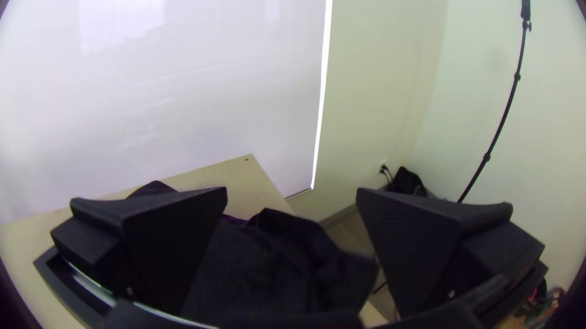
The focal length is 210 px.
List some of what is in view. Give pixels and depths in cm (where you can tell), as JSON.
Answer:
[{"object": "dark bag", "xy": [405, 182], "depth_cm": 142.8}, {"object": "dark cloth", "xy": [263, 268]}, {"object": "thin black pole", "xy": [503, 116]}]

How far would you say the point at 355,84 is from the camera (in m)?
0.770

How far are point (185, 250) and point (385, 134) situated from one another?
114.4cm

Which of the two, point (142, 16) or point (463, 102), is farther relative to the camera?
point (463, 102)

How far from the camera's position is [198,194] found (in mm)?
76

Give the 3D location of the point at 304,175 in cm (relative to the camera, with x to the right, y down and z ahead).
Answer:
(4.6, 15.3, 88.1)

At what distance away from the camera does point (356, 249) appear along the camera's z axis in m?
1.175

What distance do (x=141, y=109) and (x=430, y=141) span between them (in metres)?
1.607

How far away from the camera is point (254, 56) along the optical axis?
52.7 centimetres

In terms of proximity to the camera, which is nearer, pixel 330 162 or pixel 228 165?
pixel 228 165

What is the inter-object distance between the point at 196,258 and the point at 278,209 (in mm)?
322

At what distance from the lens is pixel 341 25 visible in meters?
0.604

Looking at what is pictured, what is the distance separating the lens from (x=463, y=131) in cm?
102.4

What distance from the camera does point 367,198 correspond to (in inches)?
3.67

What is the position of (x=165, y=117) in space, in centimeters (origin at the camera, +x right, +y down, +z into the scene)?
(-33.4, -5.7, 47.1)

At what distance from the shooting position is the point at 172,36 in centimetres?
39.1

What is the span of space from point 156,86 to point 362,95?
0.740 metres

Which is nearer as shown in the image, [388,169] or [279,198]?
[279,198]
